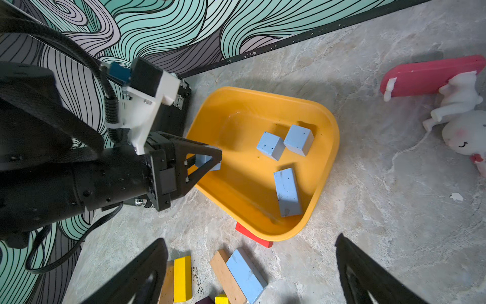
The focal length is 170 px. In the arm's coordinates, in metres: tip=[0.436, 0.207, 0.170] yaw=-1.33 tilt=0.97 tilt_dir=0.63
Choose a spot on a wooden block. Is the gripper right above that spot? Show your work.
Wooden block: pixel (225, 273)
Where the gripper would land: (307, 238)
Error right in the image: about -0.122 m
Error up in the image: about -0.047 m
Image right, in the arm's axes = (cos(yaw), sin(yaw)) = (cos(-1.33), sin(-1.33)) = (0.238, -0.971)
Image up, in the arm's axes = (-sin(yaw), cos(yaw)) = (0.971, 0.238)
Move = error right * image right + error up * image up = -0.122 * (0.238, -0.971) + (-0.047) * (0.971, 0.238) = (-0.075, 0.107) m
Goal = tip + move = (0.436, 0.207) + (-0.075, 0.107) = (0.361, 0.314) m
Distance to move = sqrt((-0.075)^2 + 0.107^2) = 0.131 m
Lined up (within 0.02 m)? 0.131 >= 0.02, so no
